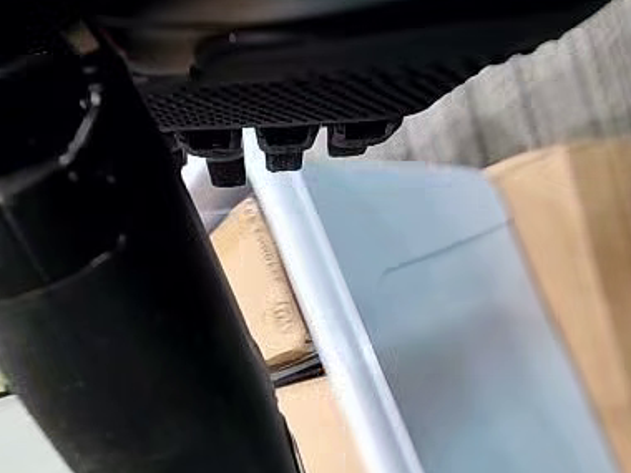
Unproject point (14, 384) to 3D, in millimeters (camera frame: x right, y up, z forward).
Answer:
(-41, -20, 62)

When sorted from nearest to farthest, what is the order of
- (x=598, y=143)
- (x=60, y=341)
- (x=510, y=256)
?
(x=60, y=341) < (x=510, y=256) < (x=598, y=143)

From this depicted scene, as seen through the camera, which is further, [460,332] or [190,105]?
[460,332]

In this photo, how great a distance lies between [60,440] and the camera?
66mm

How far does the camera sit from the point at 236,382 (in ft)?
0.24

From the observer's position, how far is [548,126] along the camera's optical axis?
0.76 m

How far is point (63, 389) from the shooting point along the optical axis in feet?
0.20

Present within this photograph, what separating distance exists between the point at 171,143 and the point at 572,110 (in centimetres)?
72.8

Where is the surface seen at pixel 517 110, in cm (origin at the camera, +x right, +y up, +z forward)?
(27.3, 17.0, 78.7)

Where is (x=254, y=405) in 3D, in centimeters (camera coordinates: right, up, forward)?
(-1.0, -2.8, 7.9)

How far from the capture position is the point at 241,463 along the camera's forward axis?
0.252 feet

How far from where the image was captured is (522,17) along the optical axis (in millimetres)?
64

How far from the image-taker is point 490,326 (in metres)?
0.52

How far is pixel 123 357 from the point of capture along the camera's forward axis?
0.199ft

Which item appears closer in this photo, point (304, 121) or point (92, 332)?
point (92, 332)

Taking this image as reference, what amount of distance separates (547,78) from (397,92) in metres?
0.75

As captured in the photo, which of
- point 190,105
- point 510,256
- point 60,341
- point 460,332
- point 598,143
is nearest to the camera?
point 60,341

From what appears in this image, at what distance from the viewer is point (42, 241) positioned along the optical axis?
0.171 ft

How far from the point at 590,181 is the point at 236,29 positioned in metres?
0.64

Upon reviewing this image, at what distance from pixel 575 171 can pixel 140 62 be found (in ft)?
2.06

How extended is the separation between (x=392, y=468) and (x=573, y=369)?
277mm

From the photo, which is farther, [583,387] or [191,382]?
[583,387]
